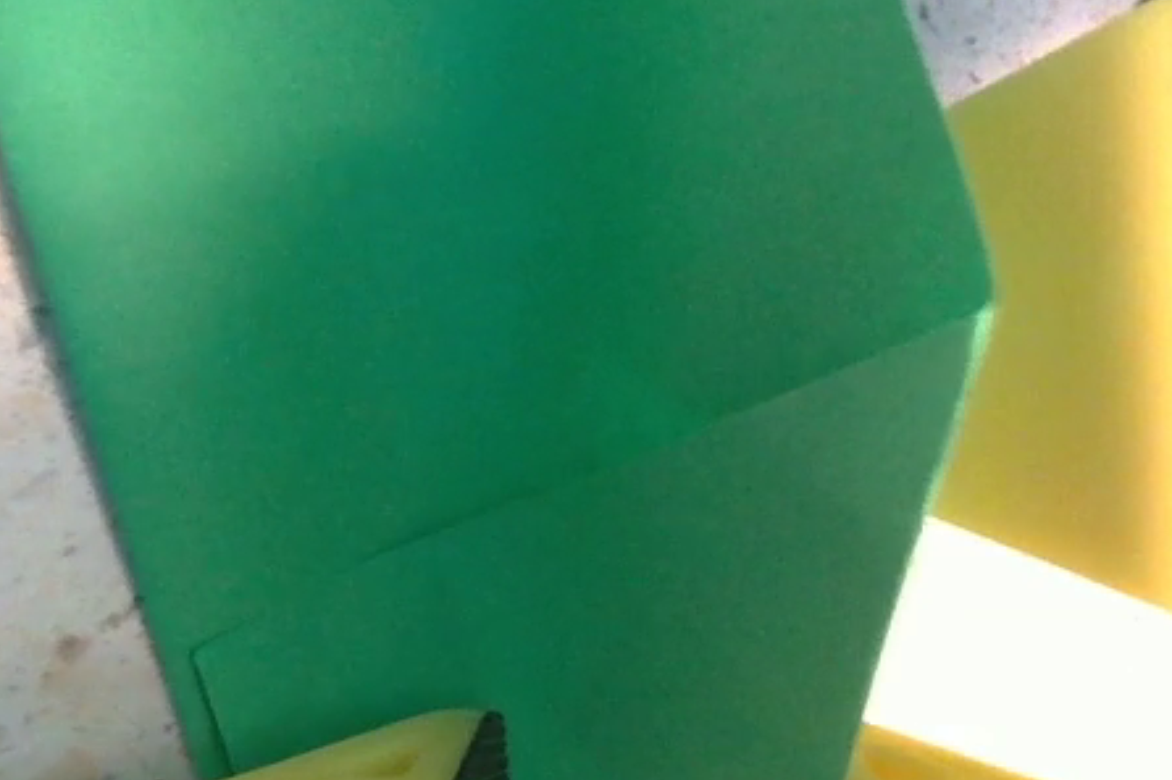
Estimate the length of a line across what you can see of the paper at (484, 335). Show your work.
Actual size ≈ 6.8 cm
Opposite edges: (95, 458), (960, 186)
Apparent size = √((960 − 95)² + (458 − 186)²) = 907 px
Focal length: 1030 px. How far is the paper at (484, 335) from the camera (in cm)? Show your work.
Depth = focal length × actual size ÷ apparent size = 1030 × 6.8 ÷ 907 = 7.7 cm
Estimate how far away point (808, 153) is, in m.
0.07
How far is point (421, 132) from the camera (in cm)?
8.2
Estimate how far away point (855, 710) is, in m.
0.07
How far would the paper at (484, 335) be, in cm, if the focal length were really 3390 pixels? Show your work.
Depth = focal length × actual size ÷ apparent size = 3390 × 6.8 ÷ 907 = 25.4 cm
